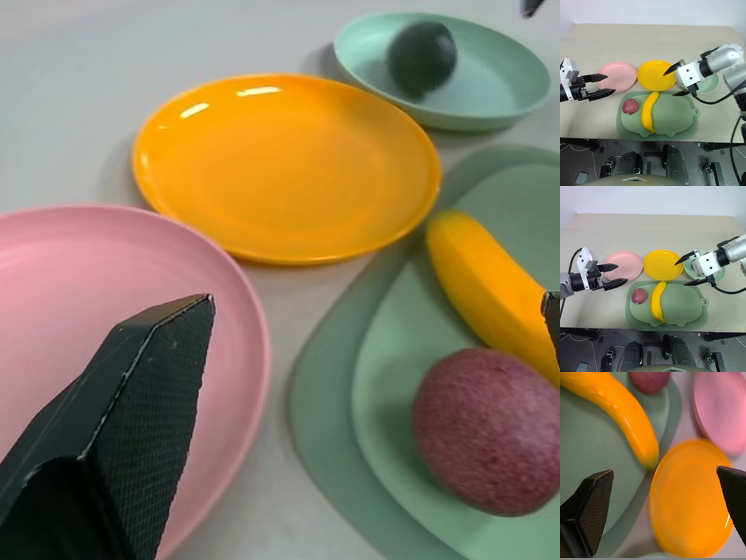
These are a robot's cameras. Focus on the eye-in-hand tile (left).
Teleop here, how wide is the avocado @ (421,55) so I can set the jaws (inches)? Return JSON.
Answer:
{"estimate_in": 2.2}
